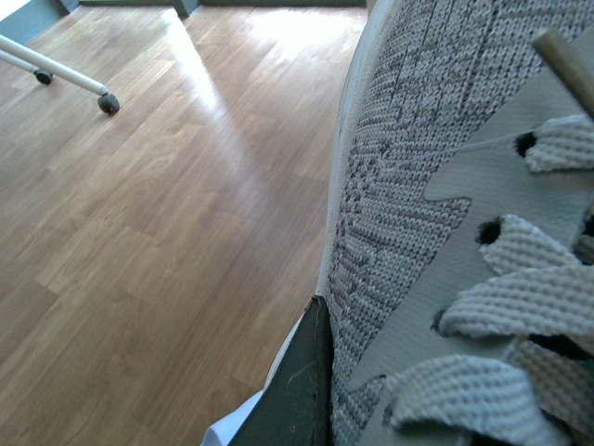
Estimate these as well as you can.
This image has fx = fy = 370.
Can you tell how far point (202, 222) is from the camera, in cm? Somewhere near 74.9 cm.
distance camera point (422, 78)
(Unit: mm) The depth is 74 mm.
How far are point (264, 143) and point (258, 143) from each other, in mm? approx 17 mm
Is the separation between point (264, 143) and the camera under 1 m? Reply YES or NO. YES
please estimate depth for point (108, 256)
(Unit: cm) That's 76.8 cm.
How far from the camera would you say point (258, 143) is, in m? It's 0.847 m away.
